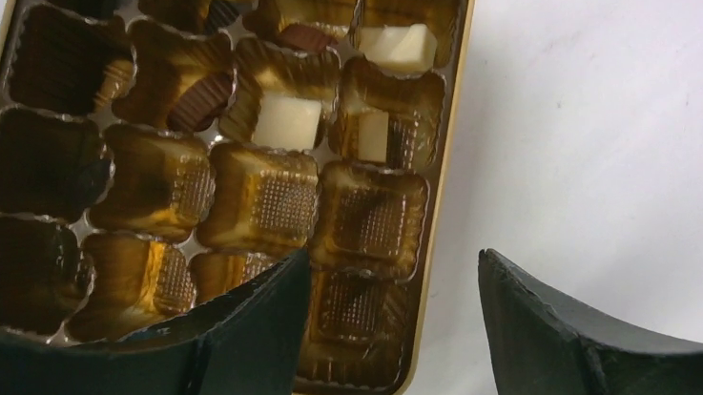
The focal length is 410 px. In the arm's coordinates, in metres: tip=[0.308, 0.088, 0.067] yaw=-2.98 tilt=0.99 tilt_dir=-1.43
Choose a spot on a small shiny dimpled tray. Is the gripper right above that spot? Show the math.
Small shiny dimpled tray: at (223, 122)
Going straight down, the gripper lands at: (391, 255)
Offset right in the picture ≈ -0.066 m
Offset up in the picture ≈ 0.052 m
Picture right, in the arm's axes = (cos(yaw), sin(yaw)) = (cos(-2.98), sin(-2.98)) = (-0.987, -0.161)
Picture up, in the arm's axes = (-sin(yaw), cos(yaw)) = (0.161, -0.987)
Move = offset right × picture right + offset up × picture up = -0.066 × (-0.987, -0.161) + 0.052 × (0.161, -0.987) = (0.074, -0.041) m
Goal = tip + move = (0.308, 0.088) + (0.074, -0.041) = (0.382, 0.047) m
Length of the move = √(0.074² + (-0.041)²) = 0.085 m
Lined up (within 0.02 m)? 0.085 ≥ 0.02, so no
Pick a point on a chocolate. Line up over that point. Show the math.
Chocolate: at (198, 108)
Going straight down, the gripper lands at: (391, 255)
Offset right in the picture ≈ -0.086 m
Offset up in the picture ≈ 0.065 m
Picture right, in the arm's axes = (cos(yaw), sin(yaw)) = (cos(-2.98), sin(-2.98)) = (-0.987, -0.161)
Picture up, in the arm's axes = (-sin(yaw), cos(yaw)) = (0.161, -0.987)
Move = offset right × picture right + offset up × picture up = -0.086 × (-0.987, -0.161) + 0.065 × (0.161, -0.987) = (0.095, -0.050) m
Goal = tip + move = (0.308, 0.088) + (0.095, -0.050) = (0.403, 0.038) m
Length of the move = √(0.095² + (-0.050)²) = 0.107 m
Already lined up (within 0.02 m)? 0.107 ≥ 0.02, so no
